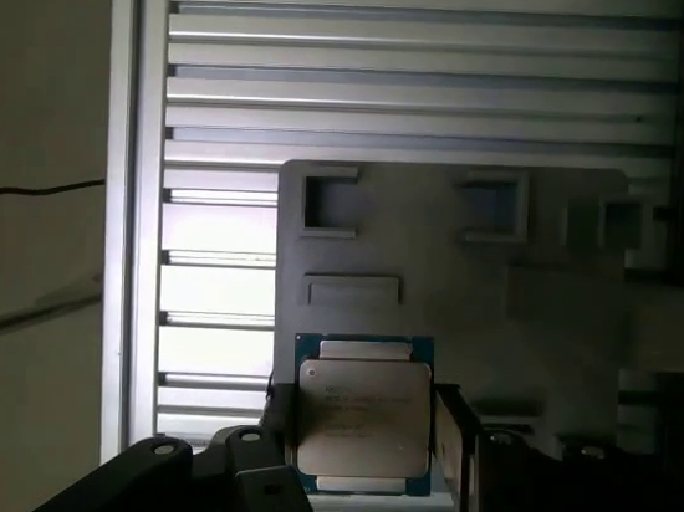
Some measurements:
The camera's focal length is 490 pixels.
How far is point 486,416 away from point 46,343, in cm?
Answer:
116.1 centimeters
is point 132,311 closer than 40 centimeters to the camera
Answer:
Yes
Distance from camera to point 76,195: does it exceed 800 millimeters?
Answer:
Yes
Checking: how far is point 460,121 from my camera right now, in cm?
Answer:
31.1 centimeters
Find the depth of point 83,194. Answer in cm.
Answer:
112.8 centimeters
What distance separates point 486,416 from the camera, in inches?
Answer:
11.9 inches
